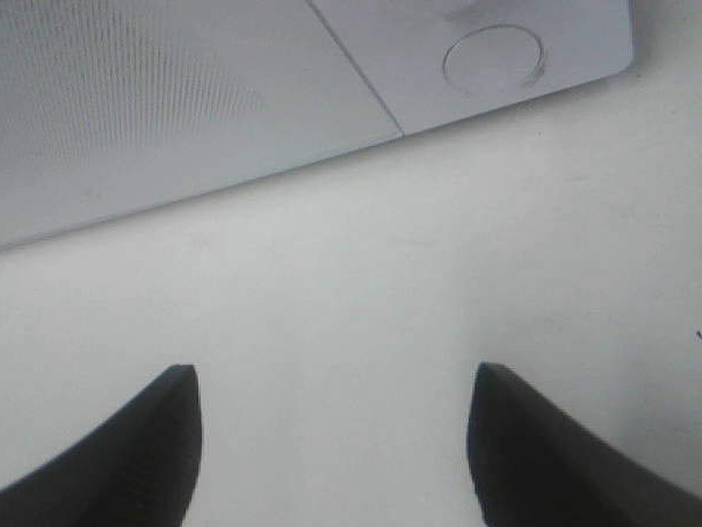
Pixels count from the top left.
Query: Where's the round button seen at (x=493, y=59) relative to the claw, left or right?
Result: right
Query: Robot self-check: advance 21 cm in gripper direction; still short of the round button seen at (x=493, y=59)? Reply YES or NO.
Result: NO
